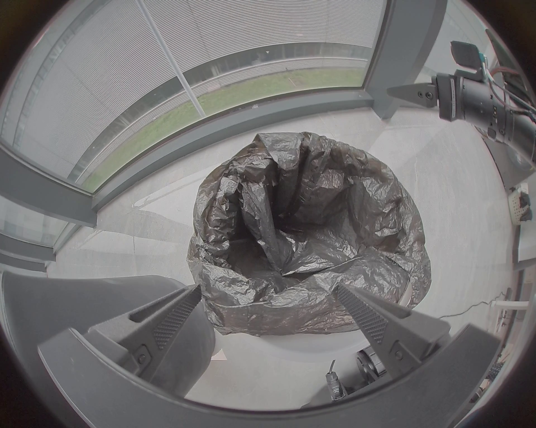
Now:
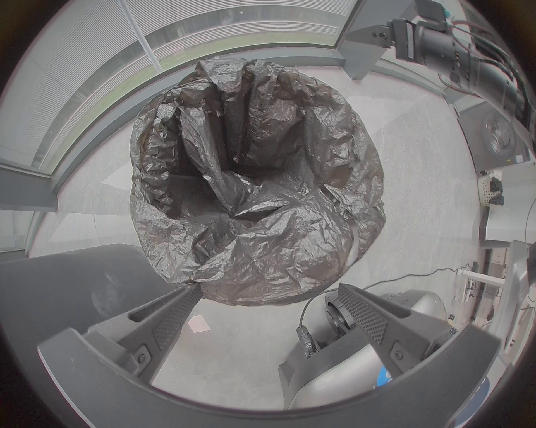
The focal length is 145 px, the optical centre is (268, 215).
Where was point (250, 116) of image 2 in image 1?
[301, 185]
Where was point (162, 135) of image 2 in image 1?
[224, 207]
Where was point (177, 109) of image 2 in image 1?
[240, 184]
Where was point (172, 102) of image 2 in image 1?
[234, 176]
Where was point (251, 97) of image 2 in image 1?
[305, 169]
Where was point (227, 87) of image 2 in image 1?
[286, 165]
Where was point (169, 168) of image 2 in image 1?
[229, 237]
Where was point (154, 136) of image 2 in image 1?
[217, 208]
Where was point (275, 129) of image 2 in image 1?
[323, 195]
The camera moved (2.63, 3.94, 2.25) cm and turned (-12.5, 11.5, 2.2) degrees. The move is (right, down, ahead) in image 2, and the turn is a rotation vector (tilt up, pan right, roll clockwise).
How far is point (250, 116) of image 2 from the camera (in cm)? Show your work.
In image 1: (301, 185)
Lens distortion: too large to triangulate
Depth by eye ≈ 15.0 cm
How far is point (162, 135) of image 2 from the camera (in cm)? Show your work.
In image 1: (224, 207)
Lens distortion: too large to triangulate
Depth by eye ≈ 10.2 cm
